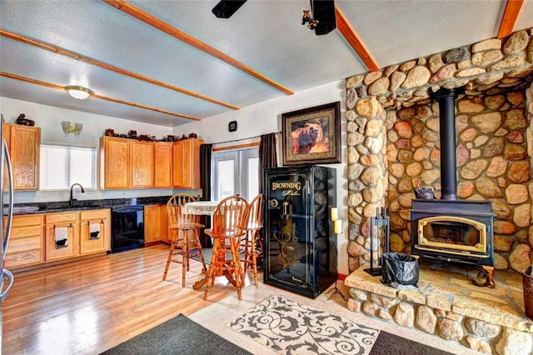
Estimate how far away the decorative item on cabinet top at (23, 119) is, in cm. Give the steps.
Edge pixels: (15, 120), (35, 123)
Actual size: about 31.9 cm
Size in pixels = sqrt((35 - 15)^2 + (123 - 120)^2) = 20 px
Focal length: about 250 px
Depth = focal length * actual size / size in pixels = 250 * 31.9 / 20 = 398.8 cm
